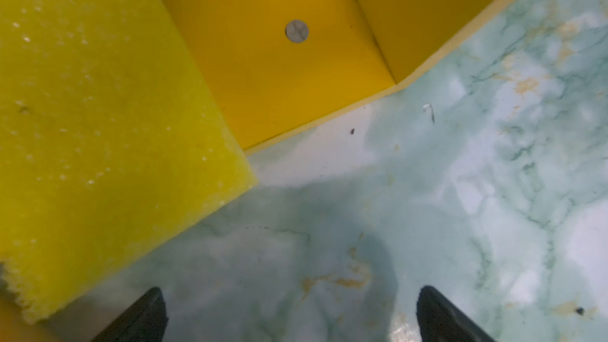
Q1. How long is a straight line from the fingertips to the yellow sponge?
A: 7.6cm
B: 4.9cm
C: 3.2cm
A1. A

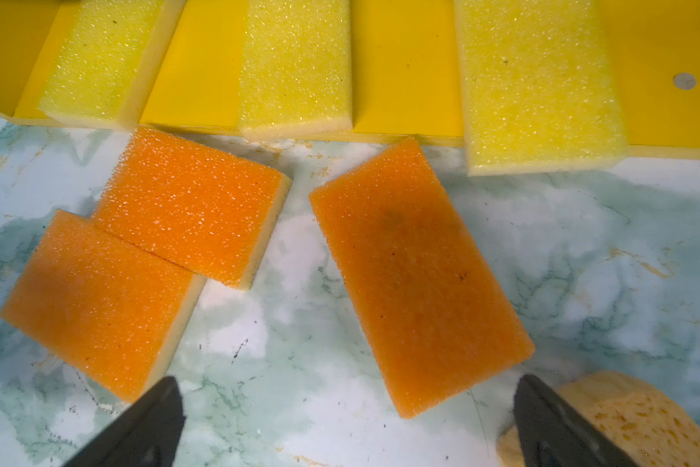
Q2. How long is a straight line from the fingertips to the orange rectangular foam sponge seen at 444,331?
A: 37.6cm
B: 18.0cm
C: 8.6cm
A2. C

